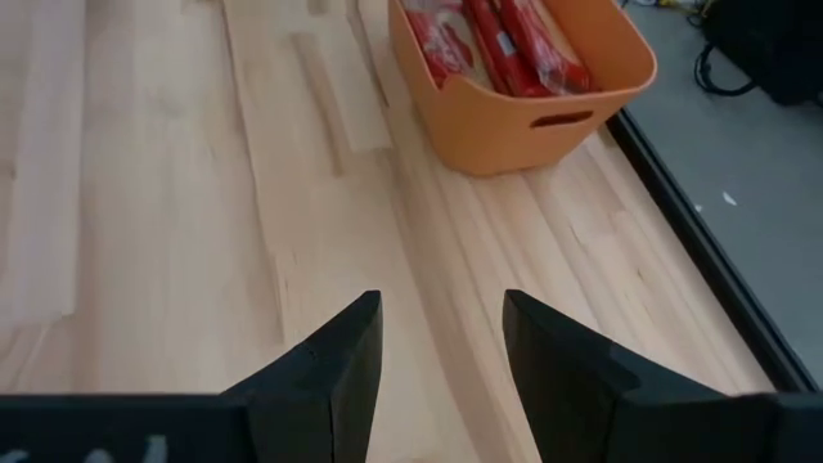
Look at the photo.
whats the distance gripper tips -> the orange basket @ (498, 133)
about 25.7 cm
